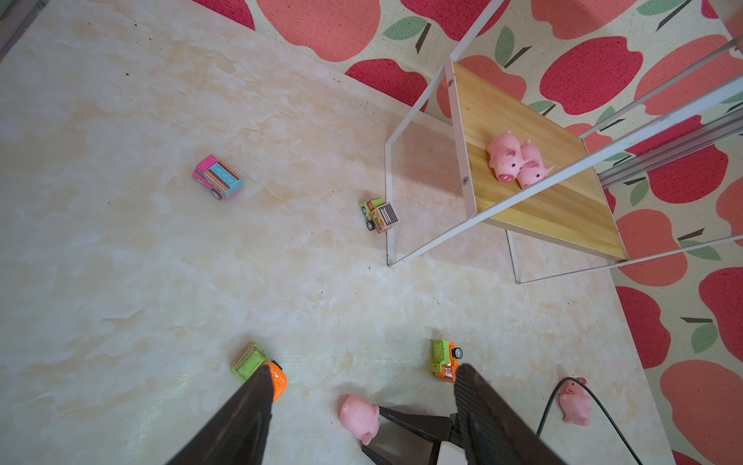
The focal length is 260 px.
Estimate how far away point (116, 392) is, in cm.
21.0
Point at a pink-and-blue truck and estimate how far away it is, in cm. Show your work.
Pixel: (218, 176)
Opposite edges: (207, 188), (229, 166)
Size in the image = sqrt((229 - 207)^2 + (188 - 166)^2) = 31 px
True size: about 3.4 cm
Depth = focal length * true size / size in the image = 260 * 3.4 / 31 = 28.5 cm
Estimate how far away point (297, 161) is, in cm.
36.0
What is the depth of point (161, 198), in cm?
27.0
